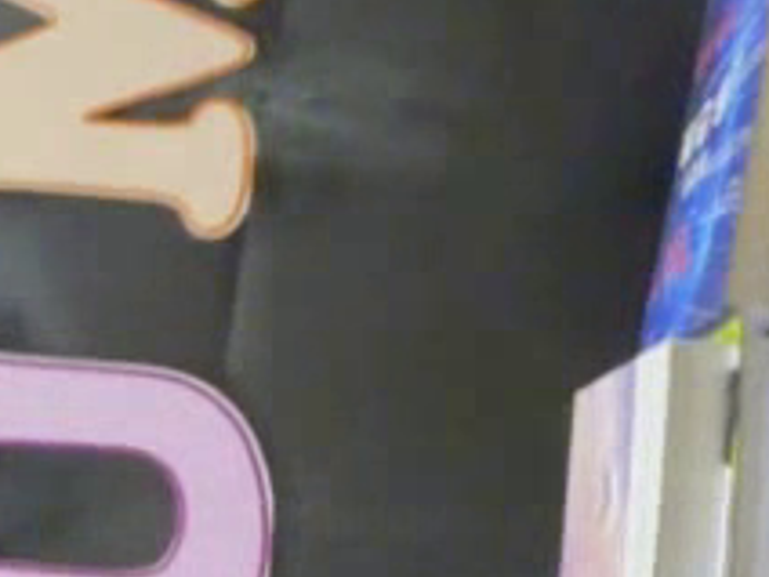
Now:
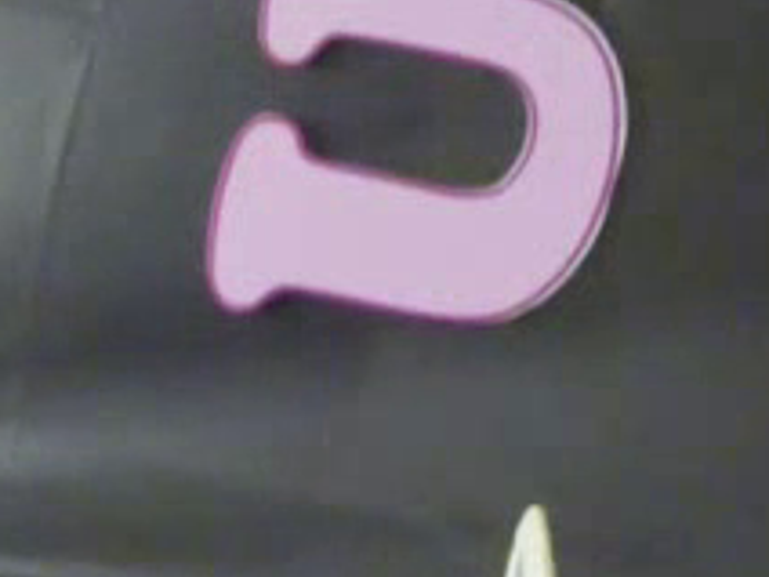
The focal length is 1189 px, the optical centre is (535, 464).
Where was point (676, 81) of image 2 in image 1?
[312, 434]
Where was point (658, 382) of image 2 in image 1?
out of view
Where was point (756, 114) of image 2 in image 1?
[382, 453]
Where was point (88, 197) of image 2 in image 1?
out of view
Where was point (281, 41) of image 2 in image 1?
out of view
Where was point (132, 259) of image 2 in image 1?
out of view
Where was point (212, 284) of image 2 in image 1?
out of view
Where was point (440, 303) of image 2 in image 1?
out of view
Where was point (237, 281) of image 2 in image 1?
out of view
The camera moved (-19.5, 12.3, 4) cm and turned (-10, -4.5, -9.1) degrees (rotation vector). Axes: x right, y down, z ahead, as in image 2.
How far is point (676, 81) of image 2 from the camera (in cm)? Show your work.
Same point in image 1: (312, 434)
Lens distortion: too large to triangulate
Depth by eye: about 83.2 cm
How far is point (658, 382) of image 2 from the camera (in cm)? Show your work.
Same point in image 1: out of view, so can't triangulate
Depth by eye: about 89.4 cm
